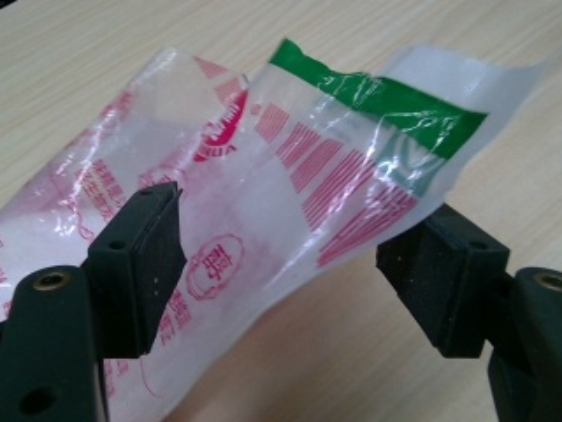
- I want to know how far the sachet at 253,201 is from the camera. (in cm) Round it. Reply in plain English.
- It's about 11 cm away.
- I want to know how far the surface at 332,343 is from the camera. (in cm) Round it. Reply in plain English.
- It's about 14 cm away.
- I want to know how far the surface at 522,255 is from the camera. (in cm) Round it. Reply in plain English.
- It's about 15 cm away.
